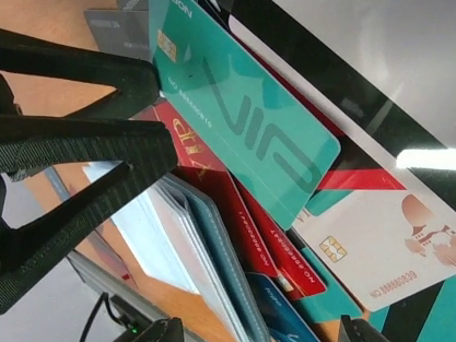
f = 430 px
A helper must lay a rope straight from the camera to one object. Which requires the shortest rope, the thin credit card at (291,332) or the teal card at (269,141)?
the teal card
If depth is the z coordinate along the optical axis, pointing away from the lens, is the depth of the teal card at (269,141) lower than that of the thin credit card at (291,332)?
yes
